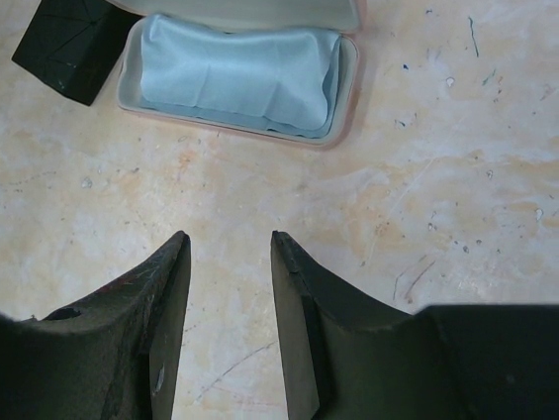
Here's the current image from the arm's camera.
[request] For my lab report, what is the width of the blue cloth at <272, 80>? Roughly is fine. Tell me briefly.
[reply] About 2 inches.
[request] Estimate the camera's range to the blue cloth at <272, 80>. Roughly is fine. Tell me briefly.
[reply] Somewhere near 10 inches.
